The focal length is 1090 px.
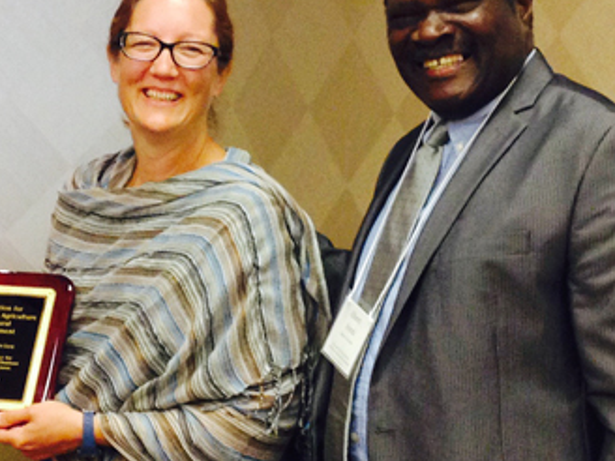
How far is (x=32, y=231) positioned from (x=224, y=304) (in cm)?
196

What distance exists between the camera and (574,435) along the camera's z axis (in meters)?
1.36

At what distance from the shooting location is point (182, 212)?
5.73 ft

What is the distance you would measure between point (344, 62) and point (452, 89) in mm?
1729

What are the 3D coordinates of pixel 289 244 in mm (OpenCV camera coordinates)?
(-30, 23, 1769)

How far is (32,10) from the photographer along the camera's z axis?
11.4ft

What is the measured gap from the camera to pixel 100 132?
3.61 metres

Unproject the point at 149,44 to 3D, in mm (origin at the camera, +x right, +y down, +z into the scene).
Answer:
(-260, -305, 1781)

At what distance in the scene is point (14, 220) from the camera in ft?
11.3

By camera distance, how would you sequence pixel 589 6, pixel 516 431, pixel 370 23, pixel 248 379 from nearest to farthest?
pixel 516 431, pixel 248 379, pixel 589 6, pixel 370 23

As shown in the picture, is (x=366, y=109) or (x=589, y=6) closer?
(x=589, y=6)

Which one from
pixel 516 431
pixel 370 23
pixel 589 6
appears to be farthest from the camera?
pixel 370 23

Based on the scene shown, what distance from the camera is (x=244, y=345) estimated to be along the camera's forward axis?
1695 millimetres

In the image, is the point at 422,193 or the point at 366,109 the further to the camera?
the point at 366,109

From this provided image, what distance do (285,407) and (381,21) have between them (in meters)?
1.57

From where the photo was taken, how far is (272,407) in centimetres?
170

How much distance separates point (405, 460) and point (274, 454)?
14.4 inches

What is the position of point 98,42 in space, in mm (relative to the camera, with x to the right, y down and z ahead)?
(-692, -622, 3585)

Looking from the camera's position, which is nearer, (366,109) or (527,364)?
(527,364)

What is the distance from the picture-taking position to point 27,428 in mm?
1647

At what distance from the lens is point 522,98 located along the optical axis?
57.3 inches

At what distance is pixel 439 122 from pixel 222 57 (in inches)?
16.6

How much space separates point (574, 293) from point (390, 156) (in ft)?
1.72
